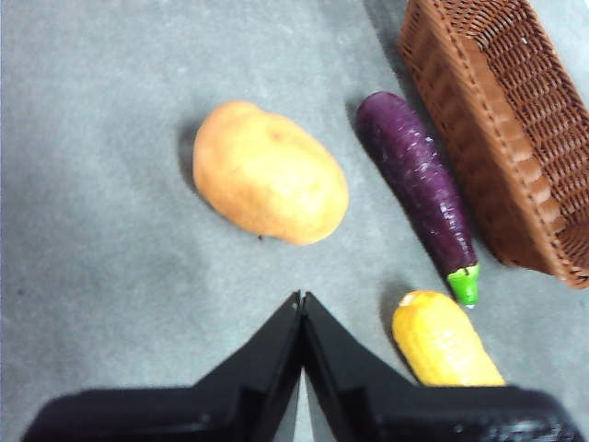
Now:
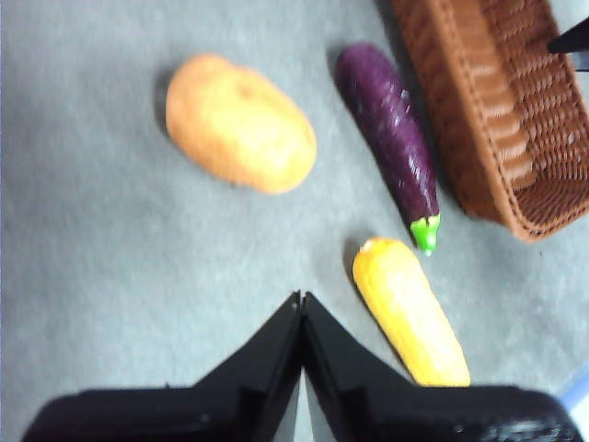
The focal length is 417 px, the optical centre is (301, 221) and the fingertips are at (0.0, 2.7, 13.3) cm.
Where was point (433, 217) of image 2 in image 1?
[472, 266]
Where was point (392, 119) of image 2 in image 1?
[419, 164]
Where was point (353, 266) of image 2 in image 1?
[393, 323]
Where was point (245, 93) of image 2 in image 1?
[276, 136]
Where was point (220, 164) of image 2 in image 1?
[250, 214]
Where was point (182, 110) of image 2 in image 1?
[212, 157]
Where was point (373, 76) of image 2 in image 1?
[396, 123]
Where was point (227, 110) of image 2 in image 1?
[259, 154]
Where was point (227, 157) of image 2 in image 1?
[258, 204]
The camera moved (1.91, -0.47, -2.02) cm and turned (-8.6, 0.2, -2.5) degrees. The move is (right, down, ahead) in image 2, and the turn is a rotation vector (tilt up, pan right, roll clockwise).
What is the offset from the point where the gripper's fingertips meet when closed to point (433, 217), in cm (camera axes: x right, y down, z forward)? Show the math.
Match in image 1: (472, 266)
Lens distortion: small
With the camera's turn undone = (472, 266) rotated by (8.6, -0.2, 2.5) degrees = (469, 211)
Disparity in x = 469 - 433 = 36 px
Pixels from centre = 469 - 301 = 168 px
Depth = (focal length * move right - pixels from centre * move ahead) / disparity = (417 * 1.91 - 168 * (-2.02)) / 36 = (796.47 - (-339.36)) / 36 = 1135.83 / 36 = 31.6 cm
Right of the camera = (x - centre x) * depth / focal length = (433 - 301) * 31.6 / 417 = 10.0 cm
Down from the camera = (y - centre y) * depth / focal length = (217 - 221) * 31.6 / 417 = -0.3 cm
From the fingertips = (right, down, depth) - fingertips = (10.0, -0.3, 31.6) - (0.0, 2.7, 13.3) = (10.0, -3.0, 18.3) cm
Would the fingertips close on that exact spot? no
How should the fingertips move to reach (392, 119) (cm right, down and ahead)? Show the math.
Match in image 1: (419, 164)
Lens distortion: small
With the camera's turn undone = (419, 164) rotated by (8.6, -0.2, 2.5) degrees = (425, 104)
Disparity in x = 425 - 392 = 33 px
Pixels from centre = 425 - 301 = 124 px
Depth = (focal length * move right - pixels from centre * move ahead) / disparity = (417 * 1.91 - 124 * (-2.02)) / 33 = (796.47 - (-250.48)) / 33 = 1046.95 / 33 = 31.7 cm
Right of the camera = (x - centre x) * depth / focal length = (392 - 301) * 31.7 / 417 = 6.9 cm
Down from the camera = (y - centre y) * depth / focal length = (119 - 221) * 31.7 / 417 = -7.8 cm
From the fingertips = (right, down, depth) - fingertips = (6.9, -7.8, 31.7) - (0.0, 2.7, 13.3) = (6.9, -10.5, 18.4) cm
Would the fingertips close on that exact spot? no
